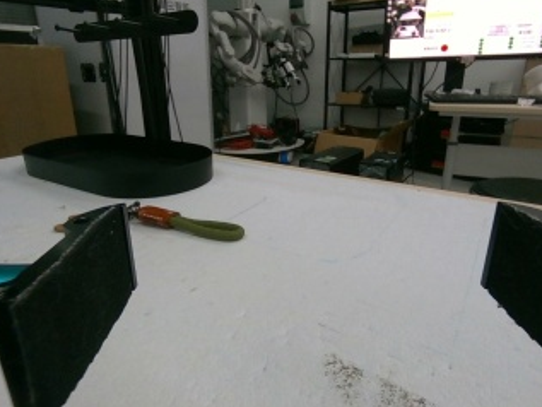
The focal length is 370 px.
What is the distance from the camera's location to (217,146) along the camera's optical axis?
10.315ft

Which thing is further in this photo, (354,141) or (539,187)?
(354,141)

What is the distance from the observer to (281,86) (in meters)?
3.110

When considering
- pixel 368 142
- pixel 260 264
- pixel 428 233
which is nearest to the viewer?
pixel 260 264

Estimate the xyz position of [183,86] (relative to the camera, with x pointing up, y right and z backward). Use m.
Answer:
(0.784, -0.584, -2.477)

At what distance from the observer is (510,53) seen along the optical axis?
1414mm

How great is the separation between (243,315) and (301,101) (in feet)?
11.274

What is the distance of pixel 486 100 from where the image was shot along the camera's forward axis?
51.51 inches

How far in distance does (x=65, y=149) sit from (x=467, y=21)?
1.514m

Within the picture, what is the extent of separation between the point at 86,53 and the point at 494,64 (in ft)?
8.766

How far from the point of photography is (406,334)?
19.6 cm

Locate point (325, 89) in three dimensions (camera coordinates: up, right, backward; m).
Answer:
(0.980, 0.471, -3.201)

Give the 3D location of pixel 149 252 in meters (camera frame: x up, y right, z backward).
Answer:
(-0.038, -0.094, -0.287)

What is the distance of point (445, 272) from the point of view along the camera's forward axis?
252mm

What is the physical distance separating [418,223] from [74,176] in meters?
0.373

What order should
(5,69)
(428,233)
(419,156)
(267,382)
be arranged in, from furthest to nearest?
1. (419,156)
2. (5,69)
3. (428,233)
4. (267,382)

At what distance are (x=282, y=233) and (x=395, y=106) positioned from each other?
2.864 meters

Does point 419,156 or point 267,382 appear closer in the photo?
point 267,382

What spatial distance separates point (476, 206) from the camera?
1.194 ft

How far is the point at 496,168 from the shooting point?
1675 millimetres

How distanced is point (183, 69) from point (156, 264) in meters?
2.419

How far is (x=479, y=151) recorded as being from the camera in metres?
1.674

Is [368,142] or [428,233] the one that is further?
[368,142]
